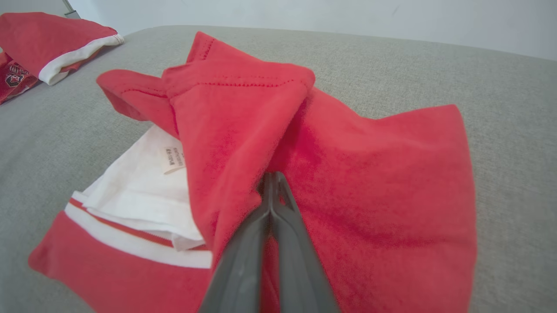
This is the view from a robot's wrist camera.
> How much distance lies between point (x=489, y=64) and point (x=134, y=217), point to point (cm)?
33.3
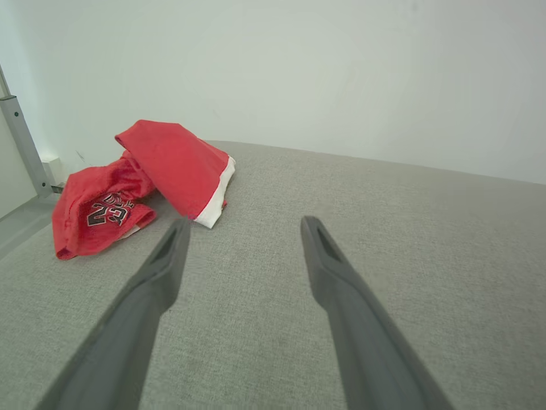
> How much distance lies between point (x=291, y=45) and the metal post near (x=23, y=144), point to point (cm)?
77.9
